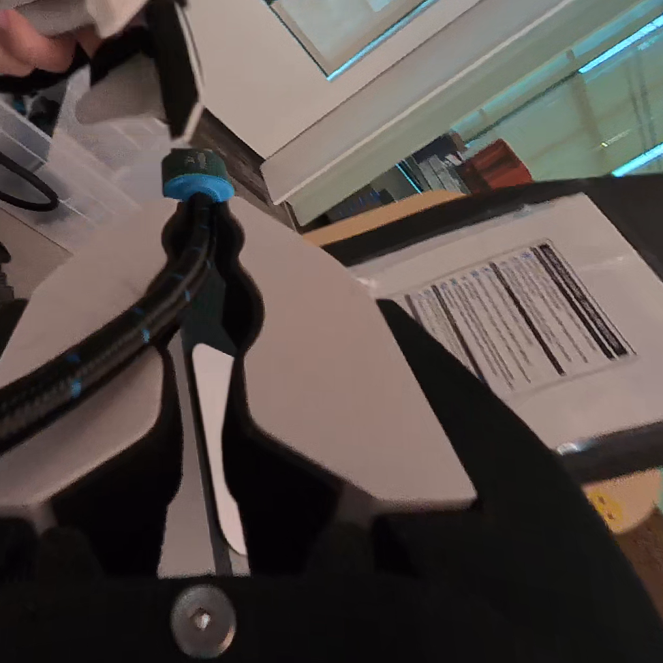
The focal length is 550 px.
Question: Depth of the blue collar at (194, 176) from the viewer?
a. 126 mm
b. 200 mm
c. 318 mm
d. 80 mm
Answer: a

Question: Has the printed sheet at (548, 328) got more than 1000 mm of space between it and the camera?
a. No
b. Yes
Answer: a

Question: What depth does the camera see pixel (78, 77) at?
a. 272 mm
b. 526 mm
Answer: b

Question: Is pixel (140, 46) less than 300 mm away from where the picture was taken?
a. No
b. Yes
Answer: b

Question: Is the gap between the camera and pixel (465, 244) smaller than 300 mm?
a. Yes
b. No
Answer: b

